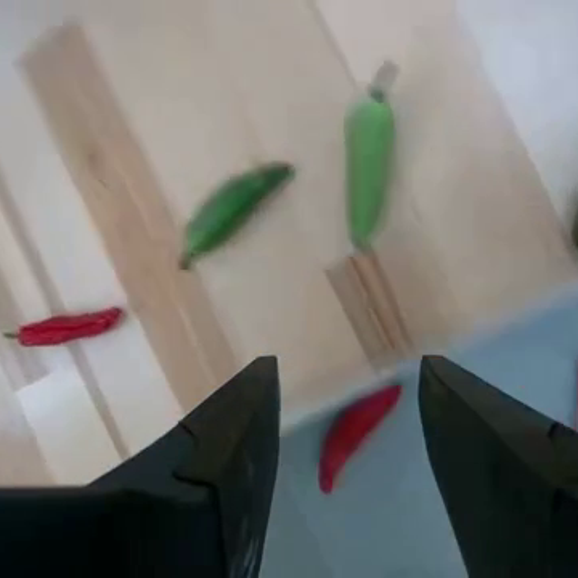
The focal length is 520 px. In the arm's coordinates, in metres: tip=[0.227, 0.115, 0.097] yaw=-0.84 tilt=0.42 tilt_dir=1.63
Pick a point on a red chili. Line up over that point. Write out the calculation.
Red chili: at (360, 418)
Going straight down, the gripper lands at: (412, 316)
Gap right in the picture ≈ -0.017 m
Gap up in the picture ≈ -0.038 m
Picture right, in the arm's axes = (cos(yaw), sin(yaw)) = (cos(-0.84), sin(-0.84)) = (0.667, -0.745)
Picture up, in the arm's axes = (-sin(yaw), cos(yaw)) = (0.745, 0.667)
Move = gap right × picture right + gap up × picture up = -0.017 × (0.667, -0.745) + (-0.038) × (0.745, 0.667) = (-0.040, -0.013) m
Goal = tip + move = (0.227, 0.115) + (-0.040, -0.013) = (0.187, 0.102) m
Length of the move = √((-0.040)² + (-0.013)²) = 0.042 m
Lined up already (within 0.02 m)? 0.042 ≥ 0.02, so no
